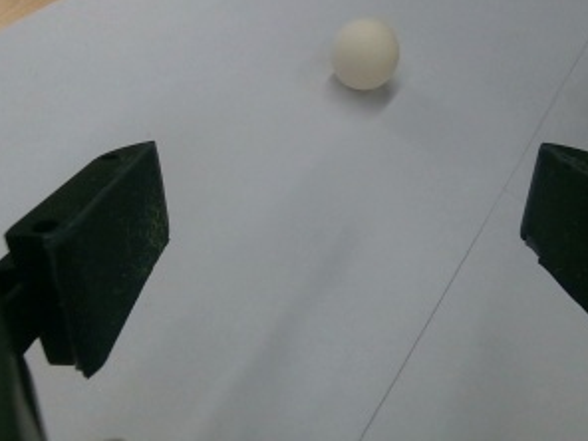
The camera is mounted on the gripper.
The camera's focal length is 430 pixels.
Tell me if the white ball located at (366, 48) would slide into a 8cm opening without touching the sides.
A: Yes
B: No
A
What depth does the camera see the white ball located at (366, 48) at?
A: 23.3cm
B: 2.4cm
C: 5.2cm
D: 11.0cm
A
